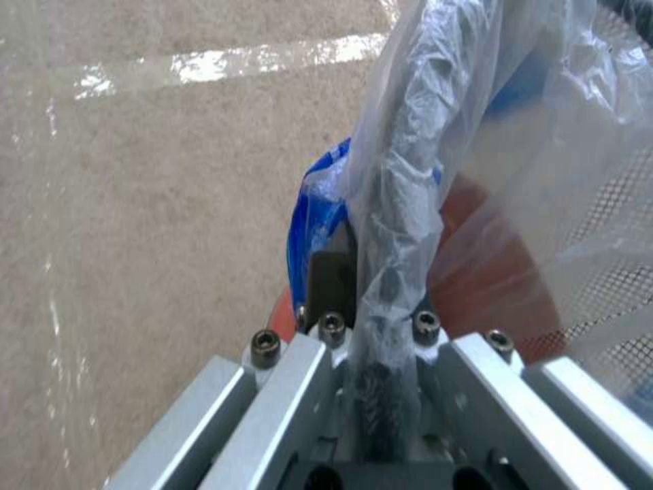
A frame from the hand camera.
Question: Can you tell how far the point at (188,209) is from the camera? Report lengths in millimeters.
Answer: 425 mm

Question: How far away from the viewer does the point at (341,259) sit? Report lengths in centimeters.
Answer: 11.9 cm

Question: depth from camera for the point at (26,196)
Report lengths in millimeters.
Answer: 376 mm

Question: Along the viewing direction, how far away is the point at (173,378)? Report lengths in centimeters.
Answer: 36.3 cm

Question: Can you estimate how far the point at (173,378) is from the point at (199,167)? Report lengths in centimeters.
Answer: 20.5 cm

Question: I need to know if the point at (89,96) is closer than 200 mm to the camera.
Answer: Nope

